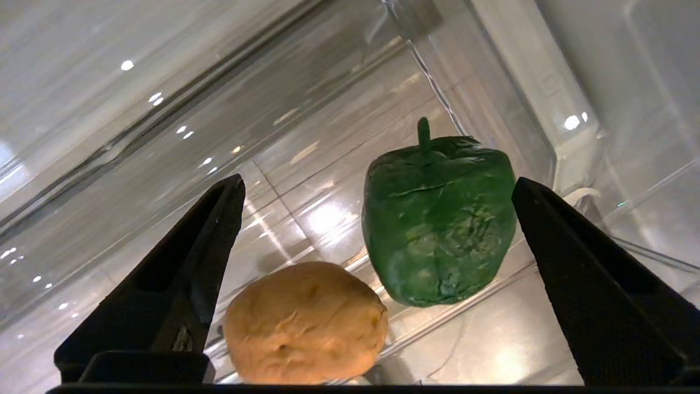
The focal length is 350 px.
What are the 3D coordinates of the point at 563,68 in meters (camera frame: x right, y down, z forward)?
(0.099, -0.061, 0.164)

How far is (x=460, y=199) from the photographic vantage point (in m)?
0.15

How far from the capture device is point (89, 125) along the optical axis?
22.0cm

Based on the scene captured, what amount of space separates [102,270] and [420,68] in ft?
0.97

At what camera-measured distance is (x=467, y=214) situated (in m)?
0.15

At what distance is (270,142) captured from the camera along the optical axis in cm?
26.8

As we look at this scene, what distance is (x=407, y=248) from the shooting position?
0.15 metres

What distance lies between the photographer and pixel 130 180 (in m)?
0.27

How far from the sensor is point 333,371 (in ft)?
0.56

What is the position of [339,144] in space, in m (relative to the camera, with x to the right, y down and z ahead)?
(-0.010, -0.041, 0.268)

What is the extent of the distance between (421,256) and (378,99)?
14.9 centimetres

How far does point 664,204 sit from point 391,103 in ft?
0.56

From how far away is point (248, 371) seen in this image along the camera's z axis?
17.3cm

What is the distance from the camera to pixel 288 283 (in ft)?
0.58

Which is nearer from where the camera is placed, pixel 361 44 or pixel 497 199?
pixel 497 199

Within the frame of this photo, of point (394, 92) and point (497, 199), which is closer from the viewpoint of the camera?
point (497, 199)

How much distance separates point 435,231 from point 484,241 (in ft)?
0.07

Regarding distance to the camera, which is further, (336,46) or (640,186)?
(336,46)

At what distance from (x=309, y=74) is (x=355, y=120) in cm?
4.8

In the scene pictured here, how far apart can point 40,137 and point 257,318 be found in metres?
0.18

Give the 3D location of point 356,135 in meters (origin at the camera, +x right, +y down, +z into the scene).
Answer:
(0.003, -0.047, 0.267)
